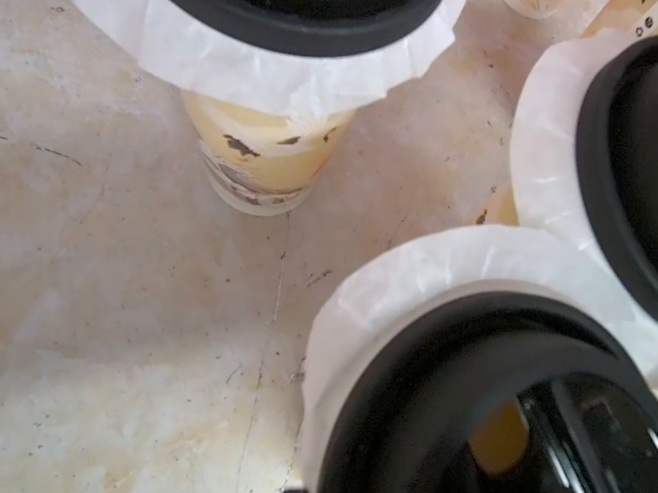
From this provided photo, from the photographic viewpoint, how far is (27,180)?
10.58 inches

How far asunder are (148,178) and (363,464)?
22.0 cm

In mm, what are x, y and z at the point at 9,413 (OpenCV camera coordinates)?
(-133, 67, 245)

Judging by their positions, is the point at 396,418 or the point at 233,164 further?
the point at 233,164

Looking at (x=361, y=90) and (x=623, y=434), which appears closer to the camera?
(x=623, y=434)

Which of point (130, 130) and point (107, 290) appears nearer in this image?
point (107, 290)

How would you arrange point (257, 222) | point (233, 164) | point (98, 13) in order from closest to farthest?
point (98, 13)
point (233, 164)
point (257, 222)

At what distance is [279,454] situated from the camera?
25.6 centimetres

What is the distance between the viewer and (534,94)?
129 mm

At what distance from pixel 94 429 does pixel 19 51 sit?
0.180 m

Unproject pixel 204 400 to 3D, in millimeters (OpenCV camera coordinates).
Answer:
(-57, 69, 257)

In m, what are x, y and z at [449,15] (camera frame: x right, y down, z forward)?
(0.034, -0.060, 0.132)

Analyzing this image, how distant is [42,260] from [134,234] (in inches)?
1.55

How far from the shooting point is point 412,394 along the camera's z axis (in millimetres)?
93

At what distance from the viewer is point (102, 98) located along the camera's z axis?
0.284 metres

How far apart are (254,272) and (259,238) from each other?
1.8 cm

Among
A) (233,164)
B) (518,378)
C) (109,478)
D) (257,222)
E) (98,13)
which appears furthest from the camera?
(257,222)

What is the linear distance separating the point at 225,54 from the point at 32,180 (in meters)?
0.194

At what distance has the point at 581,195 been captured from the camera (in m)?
0.118

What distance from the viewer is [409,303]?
102 millimetres

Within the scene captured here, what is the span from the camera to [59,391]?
0.250 meters

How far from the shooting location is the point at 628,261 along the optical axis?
0.359 feet
